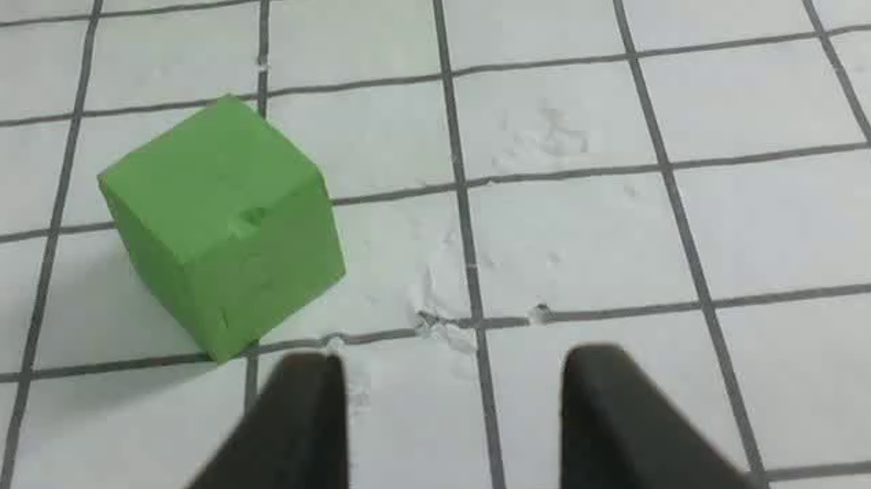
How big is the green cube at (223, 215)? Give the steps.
Physical size ≈ 4.5 cm
Edges: (163, 133), (294, 312)
Size in pixels = √((294 - 163)² + (312 - 133)²) = 222 px
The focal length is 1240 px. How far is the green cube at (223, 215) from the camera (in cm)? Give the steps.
Distance = focal length · physical size / size in pixels = 1240 · 4.5 / 222 = 25.1 cm
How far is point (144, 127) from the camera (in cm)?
30.5
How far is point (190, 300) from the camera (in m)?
0.234
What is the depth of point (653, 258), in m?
0.259
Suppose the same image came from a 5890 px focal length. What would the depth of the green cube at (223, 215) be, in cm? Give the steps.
Distance = focal length · physical size / size in pixels = 5890 · 4.5 / 222 = 119.4 cm
